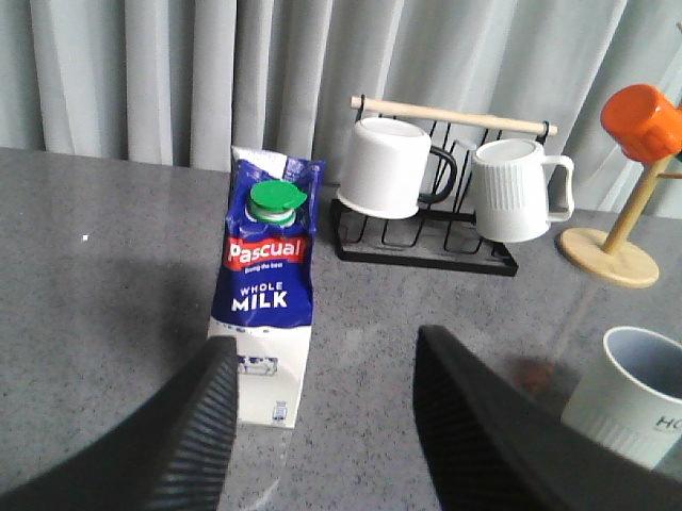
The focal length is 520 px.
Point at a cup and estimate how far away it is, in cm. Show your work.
Position in the image: (507, 185)
Endpoints: (523, 139), (523, 241)
Apparent span = 241 - 139 = 102 px
Real span: about 11.5 cm
Distance from the camera = focal length * real span / apparent span = 520 * 11.5 / 102 = 58.6 cm
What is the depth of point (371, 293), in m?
0.576
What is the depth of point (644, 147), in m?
0.635
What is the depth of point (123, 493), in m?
0.064
